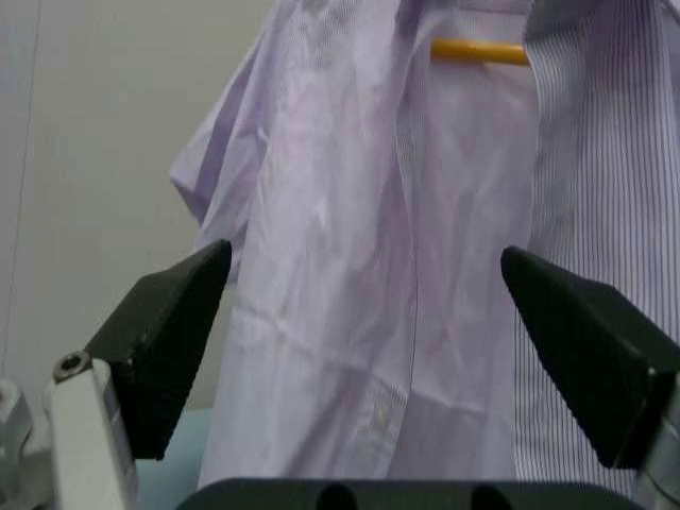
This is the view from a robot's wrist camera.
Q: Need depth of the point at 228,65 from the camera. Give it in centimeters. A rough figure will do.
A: approximately 60 cm
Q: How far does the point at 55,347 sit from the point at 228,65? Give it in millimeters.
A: approximately 431 mm
